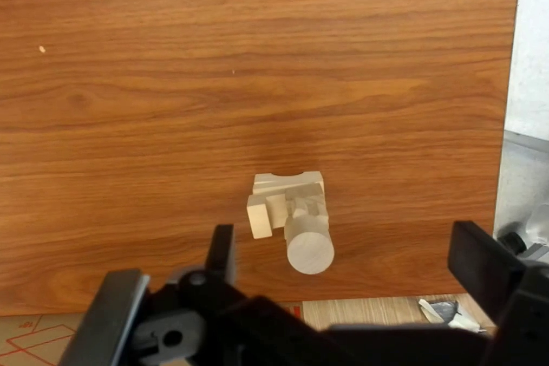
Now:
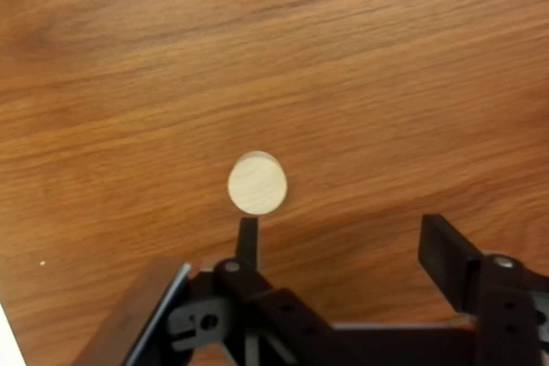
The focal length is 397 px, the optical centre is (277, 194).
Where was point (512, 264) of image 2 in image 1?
on the gripper
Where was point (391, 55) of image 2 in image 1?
[139, 157]
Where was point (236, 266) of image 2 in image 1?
on the gripper
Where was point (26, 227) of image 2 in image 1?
out of view
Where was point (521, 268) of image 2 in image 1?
on the gripper
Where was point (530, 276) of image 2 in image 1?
on the gripper
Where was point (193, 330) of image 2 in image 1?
on the gripper
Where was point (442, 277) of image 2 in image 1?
on the gripper
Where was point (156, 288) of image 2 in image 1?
on the gripper
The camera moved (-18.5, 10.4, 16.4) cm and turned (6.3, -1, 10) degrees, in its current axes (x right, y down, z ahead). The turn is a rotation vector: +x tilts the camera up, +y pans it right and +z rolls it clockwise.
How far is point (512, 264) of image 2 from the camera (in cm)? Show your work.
In image 1: it moves with the camera, so can't triangulate
Depth ≈ 12.2 cm
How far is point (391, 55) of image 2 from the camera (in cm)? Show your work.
In image 1: (139, 157)
Lens distortion: small
Without the rotation = (139, 157) rotated by (-6.3, 1, -10) degrees = (146, 224)
Disparity in x = 146 - 391 = -245 px
Pixels from centre = 146 - 277 = -131 px
Depth = (focal length × move right - pixels from centre × move ahead) / disparity = (397 × (-18.5) - (-131) × 16.4) / (-245) = (-7344.5 - (-2148.4)) / (-245) = -5196.1 / (-245) = 21.2 cm
